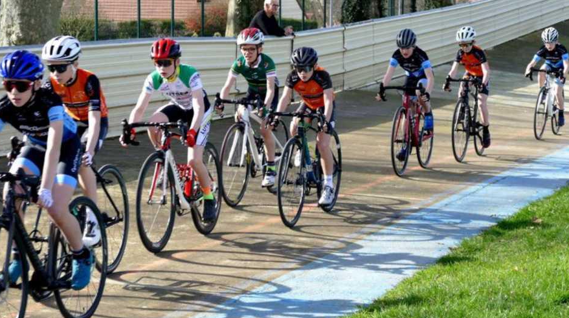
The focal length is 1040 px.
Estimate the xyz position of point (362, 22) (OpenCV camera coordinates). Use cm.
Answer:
(186, -325, 2473)

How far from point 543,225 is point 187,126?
3.76 m

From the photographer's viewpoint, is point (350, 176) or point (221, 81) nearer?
point (350, 176)

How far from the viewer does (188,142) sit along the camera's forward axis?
9.33 meters

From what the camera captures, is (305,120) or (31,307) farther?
(305,120)

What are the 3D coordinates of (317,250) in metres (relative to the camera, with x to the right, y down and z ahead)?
(0.31, 0.86, 9.68)

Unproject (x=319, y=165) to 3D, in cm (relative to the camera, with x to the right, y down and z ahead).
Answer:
(39, 7, 1137)

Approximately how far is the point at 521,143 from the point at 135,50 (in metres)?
6.63

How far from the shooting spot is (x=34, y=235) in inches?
279

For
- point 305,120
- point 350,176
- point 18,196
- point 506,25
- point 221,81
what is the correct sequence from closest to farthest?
1. point 18,196
2. point 305,120
3. point 350,176
4. point 221,81
5. point 506,25

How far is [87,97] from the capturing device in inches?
339

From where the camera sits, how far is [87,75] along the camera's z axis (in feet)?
28.2

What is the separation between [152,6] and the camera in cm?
4042

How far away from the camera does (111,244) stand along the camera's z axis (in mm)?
8763

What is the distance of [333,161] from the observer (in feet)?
37.3

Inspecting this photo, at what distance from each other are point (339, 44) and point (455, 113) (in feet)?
27.8

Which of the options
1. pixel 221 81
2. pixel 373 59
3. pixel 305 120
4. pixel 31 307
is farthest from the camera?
pixel 373 59

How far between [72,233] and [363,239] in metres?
3.96

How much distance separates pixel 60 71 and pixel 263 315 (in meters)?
2.50

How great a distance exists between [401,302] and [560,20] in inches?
1275

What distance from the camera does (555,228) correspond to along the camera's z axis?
10.3m

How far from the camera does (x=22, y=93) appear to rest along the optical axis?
6670 mm

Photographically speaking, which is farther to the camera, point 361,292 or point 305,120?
point 305,120
